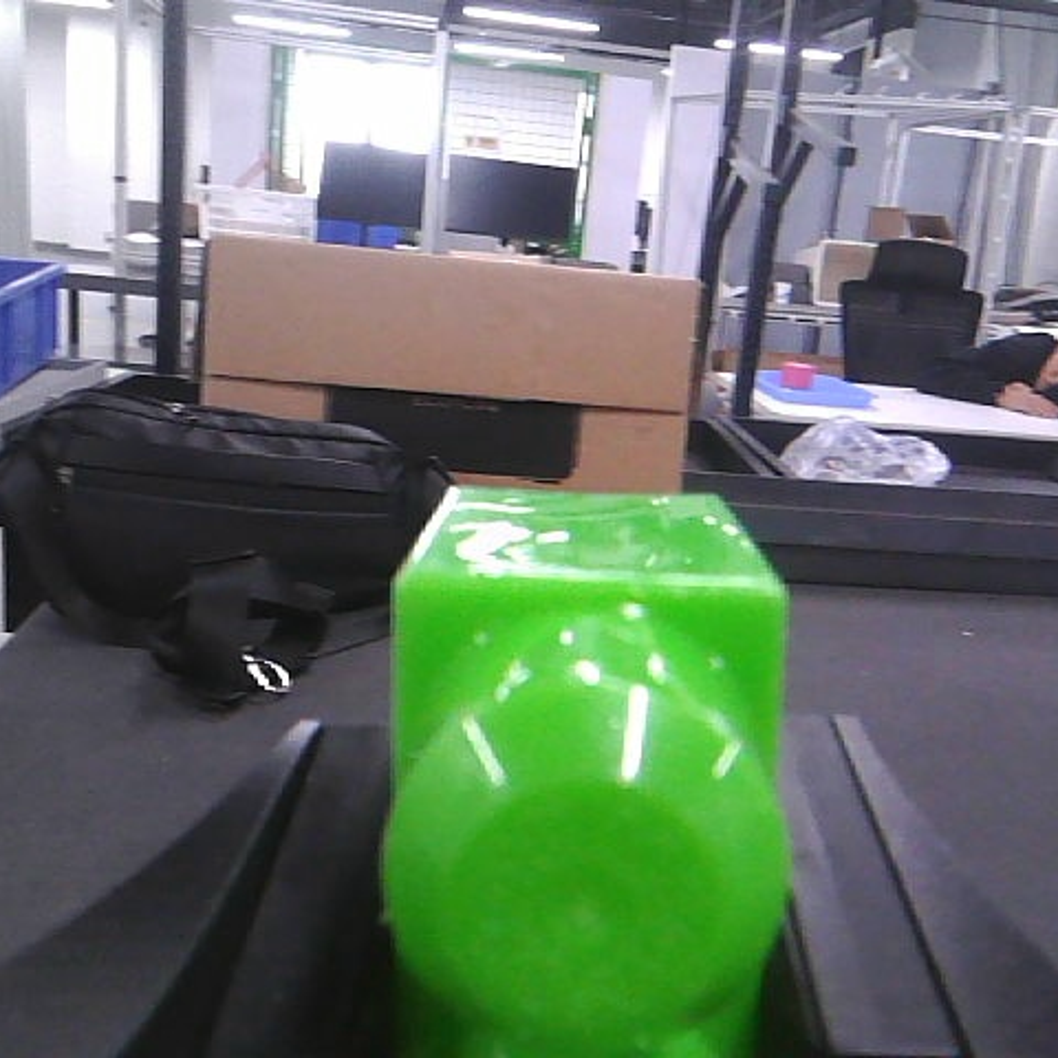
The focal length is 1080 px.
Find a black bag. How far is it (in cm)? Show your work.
Pixel: (197, 534)
Opposite edges: (141, 644), (243, 412)
Apparent size = √((243 - 141)² + (644 - 412)²) = 253 px
True size ≈ 19.8 cm
Distance from the camera = focal length · true size / apparent size = 1080 · 19.8 / 253 = 84.5 cm
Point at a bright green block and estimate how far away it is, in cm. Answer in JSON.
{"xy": [589, 865], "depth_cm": 7.5}
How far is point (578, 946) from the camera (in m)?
0.076
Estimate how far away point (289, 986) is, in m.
0.076
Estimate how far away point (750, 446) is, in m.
1.844
